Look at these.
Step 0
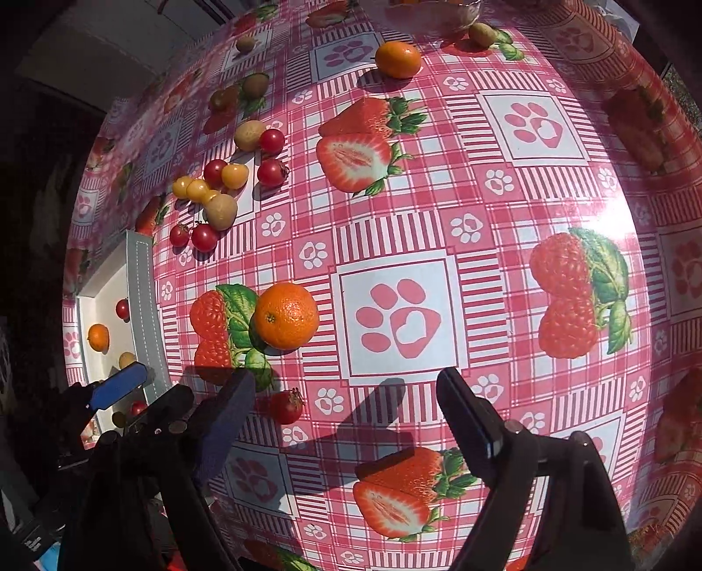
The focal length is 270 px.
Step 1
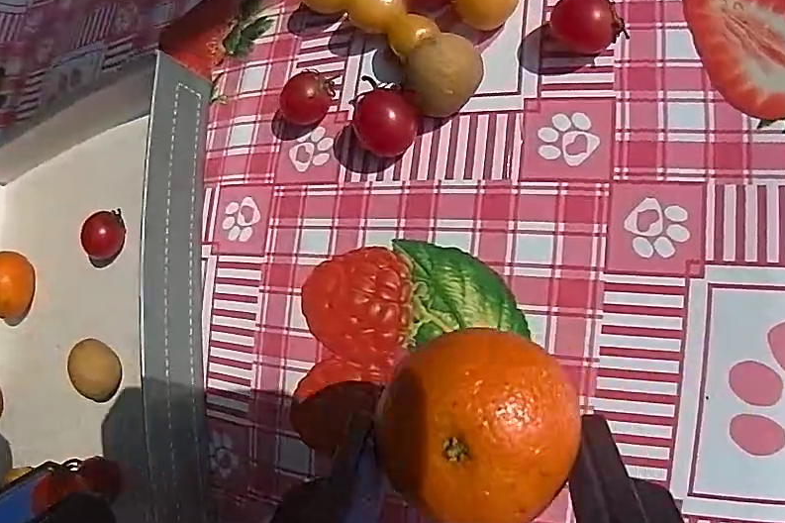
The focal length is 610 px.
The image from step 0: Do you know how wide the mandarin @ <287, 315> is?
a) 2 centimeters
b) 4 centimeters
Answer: b
